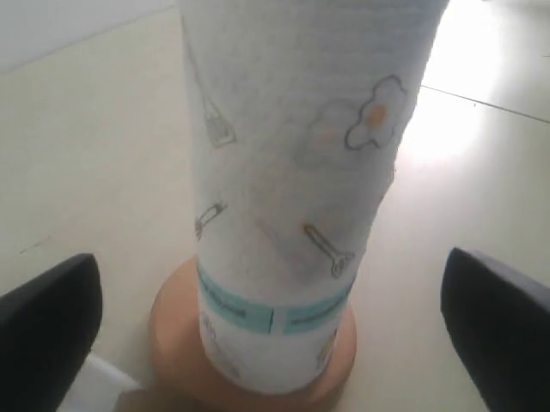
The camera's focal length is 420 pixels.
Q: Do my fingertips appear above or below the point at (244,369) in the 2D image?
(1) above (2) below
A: (1) above
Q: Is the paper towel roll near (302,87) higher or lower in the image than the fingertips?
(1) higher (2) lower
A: (1) higher
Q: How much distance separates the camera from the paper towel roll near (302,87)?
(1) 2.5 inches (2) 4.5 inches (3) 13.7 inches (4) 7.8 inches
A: (2) 4.5 inches
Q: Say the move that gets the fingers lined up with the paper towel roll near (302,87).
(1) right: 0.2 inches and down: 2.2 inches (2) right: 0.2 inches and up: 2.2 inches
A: (2) right: 0.2 inches and up: 2.2 inches
